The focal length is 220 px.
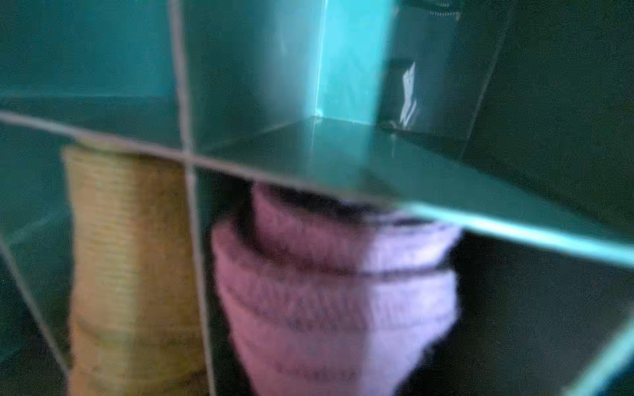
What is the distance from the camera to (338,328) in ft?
0.146

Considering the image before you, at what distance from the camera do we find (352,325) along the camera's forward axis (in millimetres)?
44

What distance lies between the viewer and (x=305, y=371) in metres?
0.047
